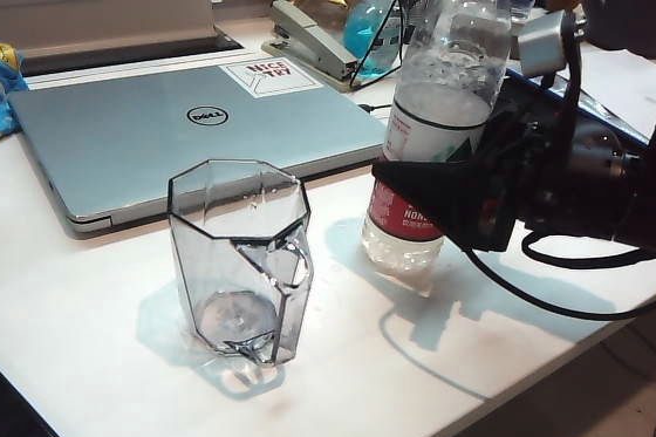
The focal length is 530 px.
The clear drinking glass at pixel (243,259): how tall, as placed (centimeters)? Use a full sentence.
As it sits, the clear drinking glass at pixel (243,259) is 10.5 cm tall.

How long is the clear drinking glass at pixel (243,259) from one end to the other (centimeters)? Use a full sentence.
Lengthwise, the clear drinking glass at pixel (243,259) comes in at around 11.7 cm.

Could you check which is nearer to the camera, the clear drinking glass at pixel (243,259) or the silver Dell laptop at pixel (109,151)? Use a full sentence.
Looking at the clear drinking glass at pixel (243,259) and the silver Dell laptop at pixel (109,151), what sits nearer the lens is the clear drinking glass.

